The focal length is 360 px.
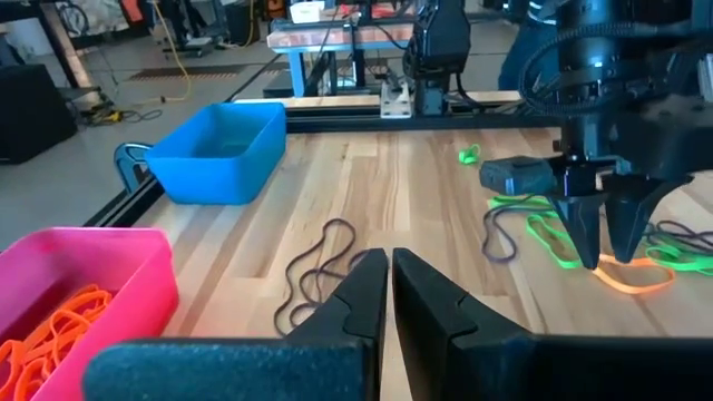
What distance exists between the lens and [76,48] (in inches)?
149.09

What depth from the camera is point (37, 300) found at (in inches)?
11.90

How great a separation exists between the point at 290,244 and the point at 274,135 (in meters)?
0.194

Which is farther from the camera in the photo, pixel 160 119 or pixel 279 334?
pixel 160 119

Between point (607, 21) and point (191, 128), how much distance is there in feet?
1.576

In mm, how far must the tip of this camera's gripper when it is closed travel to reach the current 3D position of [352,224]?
284

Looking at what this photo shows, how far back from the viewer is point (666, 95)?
0.753 feet

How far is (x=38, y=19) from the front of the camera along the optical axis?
3.384m

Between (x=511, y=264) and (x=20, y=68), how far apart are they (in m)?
3.580

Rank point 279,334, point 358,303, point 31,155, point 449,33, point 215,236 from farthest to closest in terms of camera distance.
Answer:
point 31,155 > point 449,33 > point 215,236 > point 279,334 > point 358,303

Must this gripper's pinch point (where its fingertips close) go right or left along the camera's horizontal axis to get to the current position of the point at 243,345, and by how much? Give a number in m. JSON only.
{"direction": "left", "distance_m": 0.021}

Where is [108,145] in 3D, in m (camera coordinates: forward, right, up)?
(2.788, -1.951, 0.457)

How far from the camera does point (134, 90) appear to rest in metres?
3.906

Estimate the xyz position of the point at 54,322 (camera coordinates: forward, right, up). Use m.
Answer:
(0.285, -0.244, -0.095)

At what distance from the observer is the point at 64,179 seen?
2.361m

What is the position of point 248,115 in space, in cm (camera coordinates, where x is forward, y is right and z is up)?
(55.5, -16.9, 13.7)

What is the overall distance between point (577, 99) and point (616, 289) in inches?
6.37

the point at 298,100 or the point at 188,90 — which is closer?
the point at 298,100

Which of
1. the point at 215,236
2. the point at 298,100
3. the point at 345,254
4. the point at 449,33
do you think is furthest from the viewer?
the point at 298,100

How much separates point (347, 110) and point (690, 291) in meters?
0.508

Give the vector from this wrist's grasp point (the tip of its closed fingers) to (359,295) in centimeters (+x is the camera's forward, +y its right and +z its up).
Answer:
(-3.6, -1.0, 0.0)

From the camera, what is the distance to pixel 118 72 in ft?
13.988

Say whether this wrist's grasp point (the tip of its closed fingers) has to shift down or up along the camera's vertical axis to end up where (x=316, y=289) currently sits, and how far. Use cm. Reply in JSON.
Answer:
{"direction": "down", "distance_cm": 5.6}

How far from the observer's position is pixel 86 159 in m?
2.601

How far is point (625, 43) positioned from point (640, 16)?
22 millimetres

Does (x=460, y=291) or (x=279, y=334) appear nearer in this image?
(x=460, y=291)

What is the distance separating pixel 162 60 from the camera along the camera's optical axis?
4.713 metres
